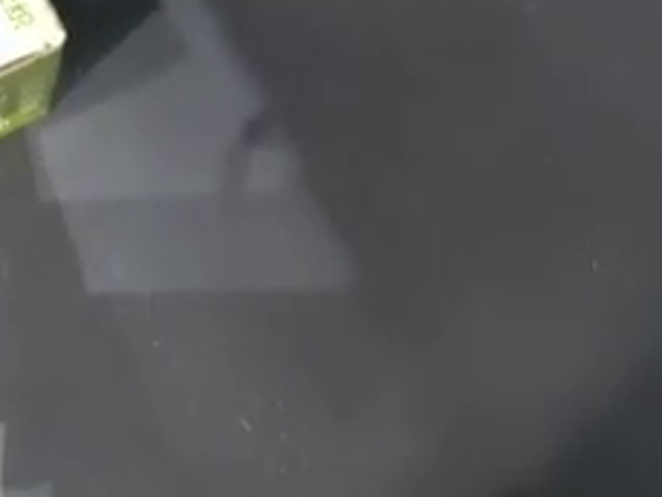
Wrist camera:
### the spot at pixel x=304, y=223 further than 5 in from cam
yes

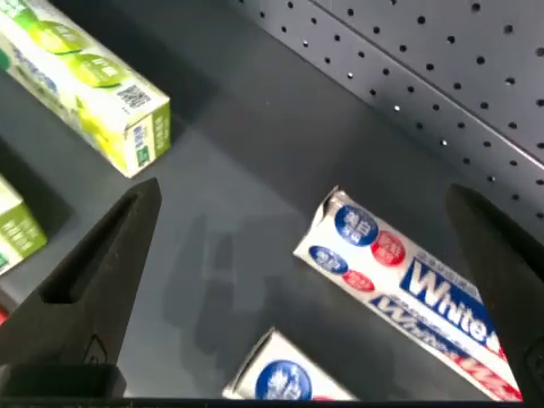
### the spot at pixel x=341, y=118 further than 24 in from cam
no

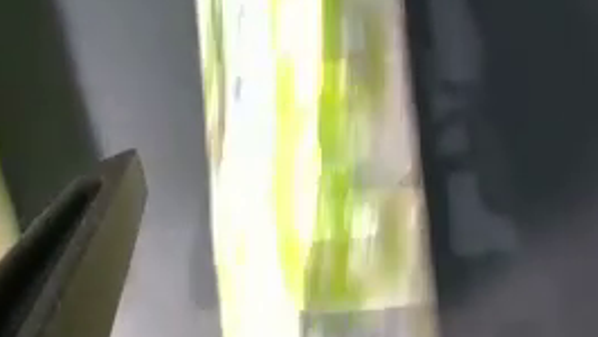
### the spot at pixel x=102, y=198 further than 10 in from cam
no

